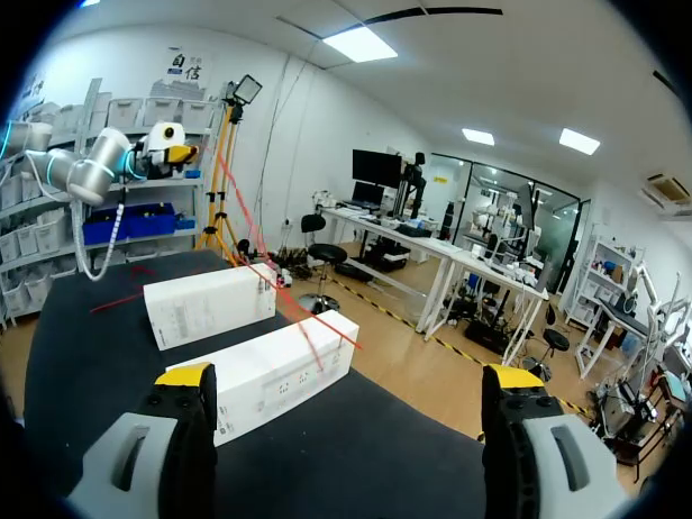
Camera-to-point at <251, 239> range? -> I'd say 2.65 m.
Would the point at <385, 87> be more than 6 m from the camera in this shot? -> no
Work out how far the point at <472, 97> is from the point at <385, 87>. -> Roughly 1.27 m in a straight line.
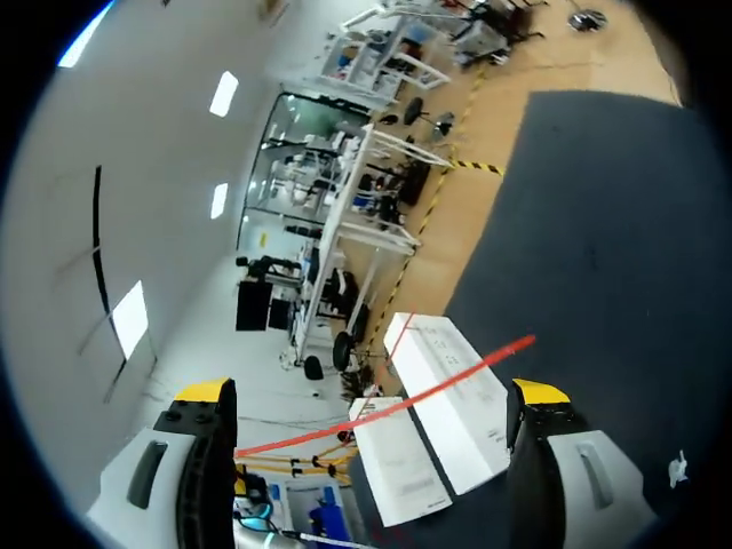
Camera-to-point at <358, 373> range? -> I'd say 2.64 m.
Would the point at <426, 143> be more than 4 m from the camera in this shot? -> no
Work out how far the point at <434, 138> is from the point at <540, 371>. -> Roughly 2.40 m in a straight line.
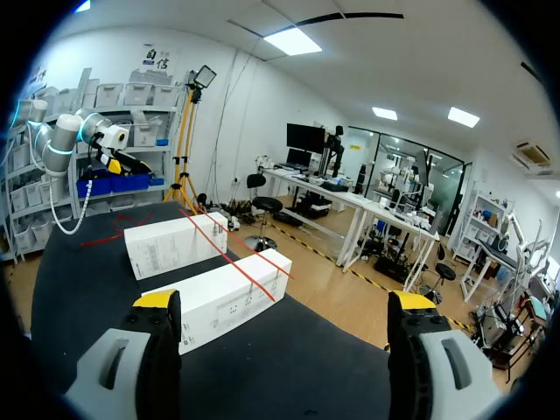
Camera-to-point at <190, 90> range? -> I'd say 1.36 m.
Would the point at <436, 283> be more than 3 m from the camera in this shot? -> no
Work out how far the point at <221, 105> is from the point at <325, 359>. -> Roughly 2.93 m in a straight line.
